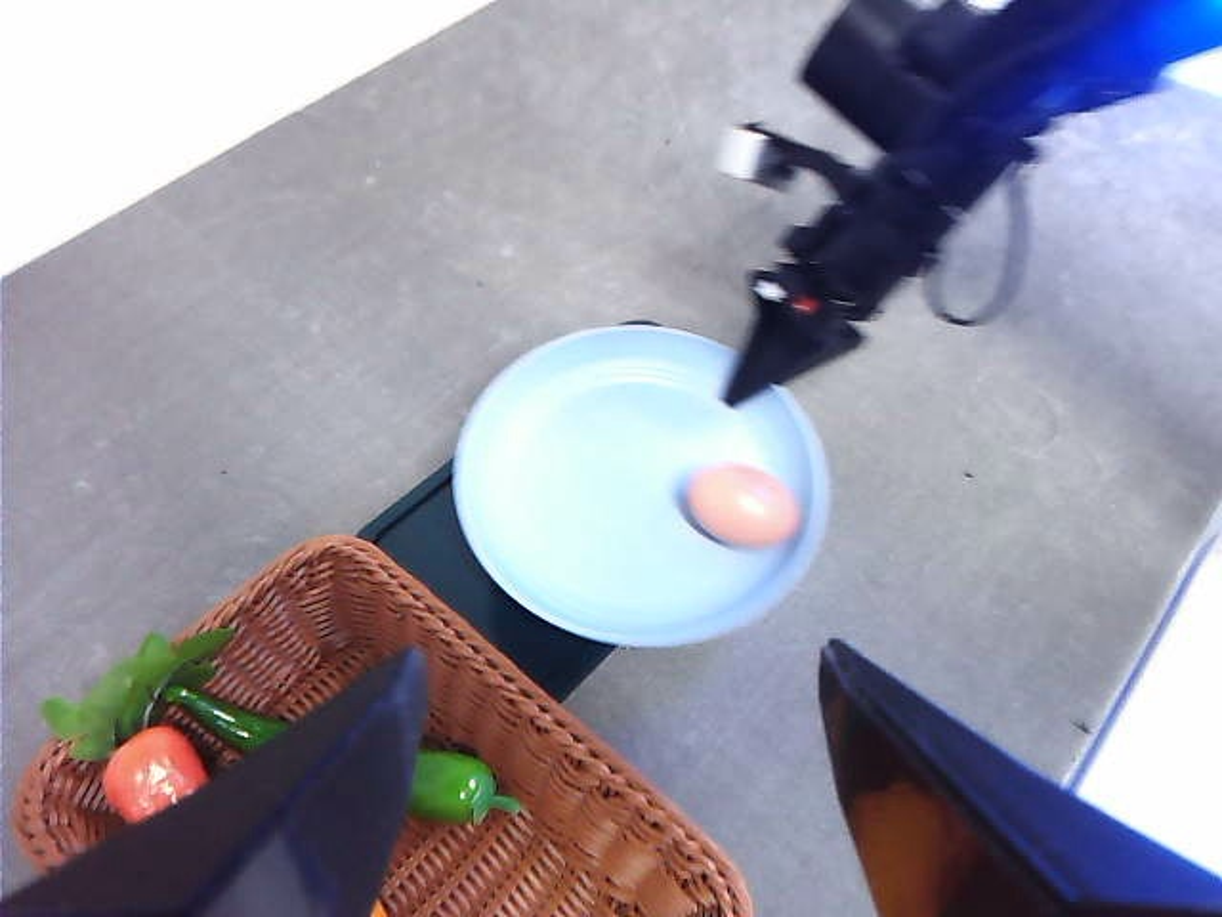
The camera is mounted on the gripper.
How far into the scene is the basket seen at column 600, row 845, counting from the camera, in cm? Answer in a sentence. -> The basket seen at column 600, row 845 sits 41 cm from the camera.
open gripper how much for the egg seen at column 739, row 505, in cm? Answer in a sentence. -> To grasp the egg seen at column 739, row 505, the gripper must open about 7 cm.
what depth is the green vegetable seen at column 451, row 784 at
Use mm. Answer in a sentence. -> From the lens, the green vegetable seen at column 451, row 784 is about 405 mm away.
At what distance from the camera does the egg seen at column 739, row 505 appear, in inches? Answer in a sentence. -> The egg seen at column 739, row 505 sits 20 in from the camera.
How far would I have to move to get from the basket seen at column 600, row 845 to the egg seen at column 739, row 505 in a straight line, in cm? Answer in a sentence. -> The basket seen at column 600, row 845 and the egg seen at column 739, row 505 are 19 cm apart.
